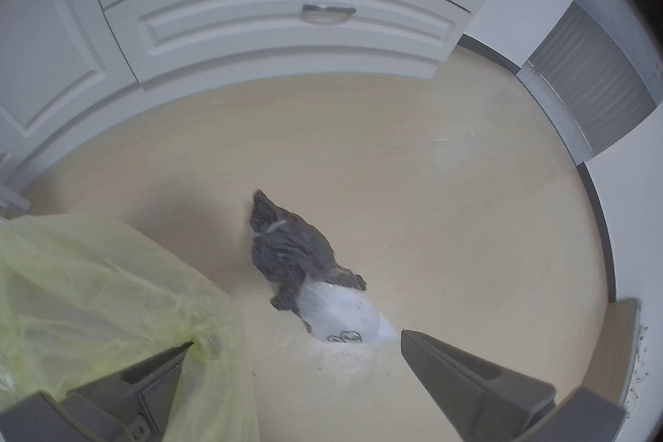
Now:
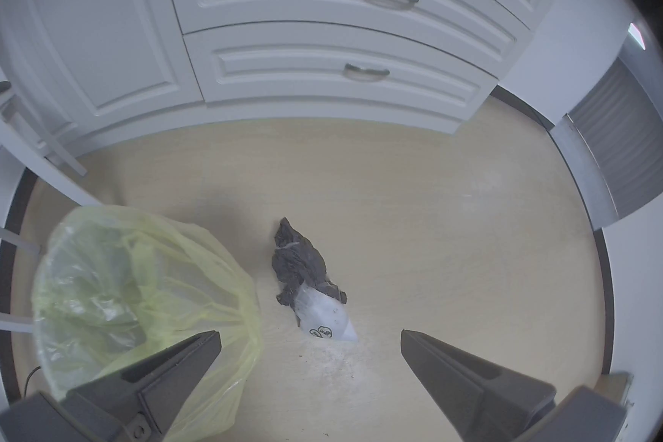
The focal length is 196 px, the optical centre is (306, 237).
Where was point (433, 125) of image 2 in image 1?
[409, 70]
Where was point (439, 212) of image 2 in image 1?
[439, 160]
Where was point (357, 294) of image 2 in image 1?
[374, 273]
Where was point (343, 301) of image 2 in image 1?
[362, 287]
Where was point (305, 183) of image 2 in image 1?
[277, 149]
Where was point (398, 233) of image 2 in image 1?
[403, 189]
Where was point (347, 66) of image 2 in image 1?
[304, 7]
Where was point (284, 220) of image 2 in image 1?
[258, 193]
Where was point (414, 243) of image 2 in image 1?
[422, 198]
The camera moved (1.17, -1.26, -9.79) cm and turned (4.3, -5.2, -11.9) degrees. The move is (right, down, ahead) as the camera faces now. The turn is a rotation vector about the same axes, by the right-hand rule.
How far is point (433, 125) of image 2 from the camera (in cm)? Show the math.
In image 1: (409, 70)
Lens distortion: too large to triangulate
Estimated depth ≈ 52.6 cm
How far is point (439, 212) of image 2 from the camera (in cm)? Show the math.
In image 1: (439, 160)
Lens distortion: too large to triangulate
Estimated depth ≈ 44.9 cm
